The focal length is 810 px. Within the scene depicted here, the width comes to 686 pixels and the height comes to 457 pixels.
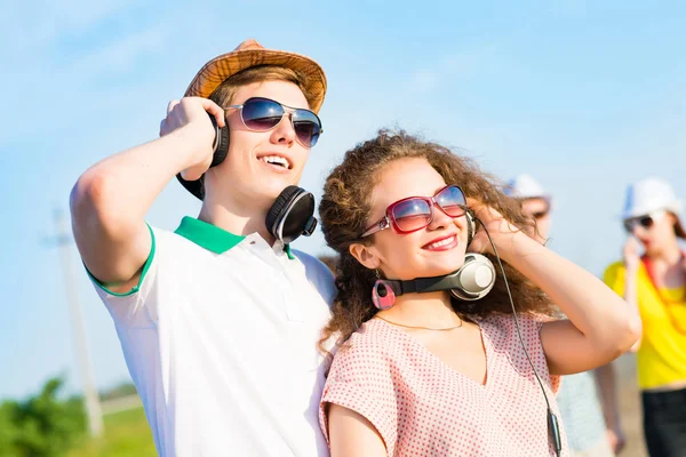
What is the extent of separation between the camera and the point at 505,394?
8.91 ft

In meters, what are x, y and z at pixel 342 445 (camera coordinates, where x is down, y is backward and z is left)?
(0.67, -2.50, 0.00)

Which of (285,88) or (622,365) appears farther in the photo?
(622,365)

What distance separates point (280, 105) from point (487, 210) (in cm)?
89

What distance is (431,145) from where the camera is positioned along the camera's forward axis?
317 centimetres

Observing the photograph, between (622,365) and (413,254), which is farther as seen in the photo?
(622,365)

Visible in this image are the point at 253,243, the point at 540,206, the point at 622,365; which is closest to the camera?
the point at 253,243

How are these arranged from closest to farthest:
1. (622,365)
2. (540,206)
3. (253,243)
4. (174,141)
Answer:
(174,141)
(253,243)
(540,206)
(622,365)

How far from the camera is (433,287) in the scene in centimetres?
289

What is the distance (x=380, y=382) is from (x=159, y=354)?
70cm

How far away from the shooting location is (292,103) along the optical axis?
3174 mm

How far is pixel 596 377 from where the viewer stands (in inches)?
251

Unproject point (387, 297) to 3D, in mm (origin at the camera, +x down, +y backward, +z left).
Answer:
(246, -2885, -157)

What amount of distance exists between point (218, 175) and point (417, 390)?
1.10 metres

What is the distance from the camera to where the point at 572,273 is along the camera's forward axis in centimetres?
287

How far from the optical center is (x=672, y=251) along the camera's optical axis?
6148mm

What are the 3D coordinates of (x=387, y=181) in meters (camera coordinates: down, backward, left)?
(-0.17, -2.96, -0.16)

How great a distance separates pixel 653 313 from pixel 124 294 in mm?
4618

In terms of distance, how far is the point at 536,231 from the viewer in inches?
133

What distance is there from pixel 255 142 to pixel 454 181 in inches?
30.4

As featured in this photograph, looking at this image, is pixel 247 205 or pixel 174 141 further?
pixel 247 205

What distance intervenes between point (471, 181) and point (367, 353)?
34.6 inches

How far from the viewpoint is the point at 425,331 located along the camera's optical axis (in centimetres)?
286
